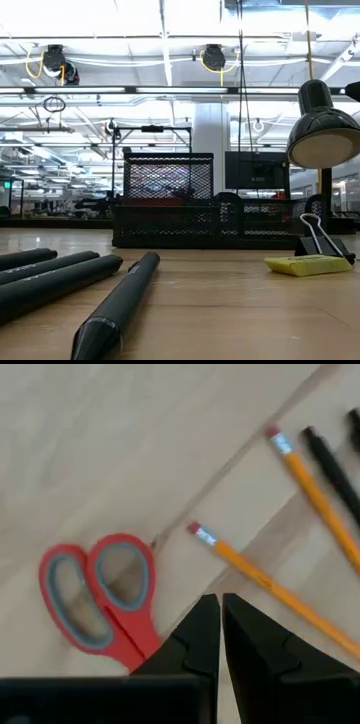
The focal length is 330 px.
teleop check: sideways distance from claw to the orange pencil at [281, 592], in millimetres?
right 52 millimeters
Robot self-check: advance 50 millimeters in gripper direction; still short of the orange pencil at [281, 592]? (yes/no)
yes
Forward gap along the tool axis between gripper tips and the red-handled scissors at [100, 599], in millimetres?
72 millimeters
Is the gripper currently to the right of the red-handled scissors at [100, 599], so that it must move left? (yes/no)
yes
